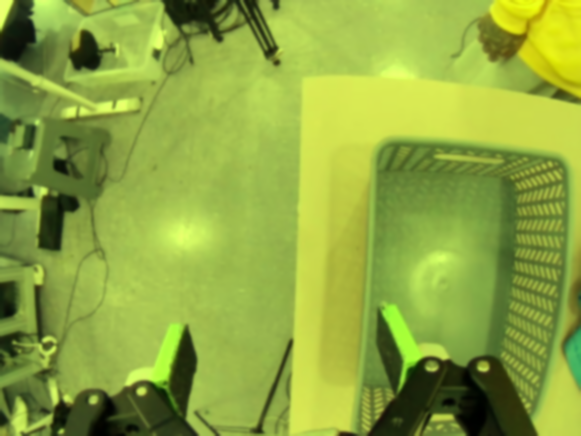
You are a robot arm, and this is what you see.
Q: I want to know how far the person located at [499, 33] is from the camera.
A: about 0.48m
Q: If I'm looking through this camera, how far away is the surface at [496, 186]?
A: about 0.39m
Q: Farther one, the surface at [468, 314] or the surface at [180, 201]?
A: the surface at [180, 201]
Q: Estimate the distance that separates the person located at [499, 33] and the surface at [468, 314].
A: about 0.50m
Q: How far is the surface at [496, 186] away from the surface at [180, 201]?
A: about 1.23m
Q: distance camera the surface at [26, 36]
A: about 1.42m
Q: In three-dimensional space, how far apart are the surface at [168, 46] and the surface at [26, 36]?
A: about 1.11m
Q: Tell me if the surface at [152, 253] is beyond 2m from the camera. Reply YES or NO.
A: NO
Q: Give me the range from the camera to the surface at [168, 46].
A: about 1.40m
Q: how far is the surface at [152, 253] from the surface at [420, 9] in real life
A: about 1.60m
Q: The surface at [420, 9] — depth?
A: about 1.25m
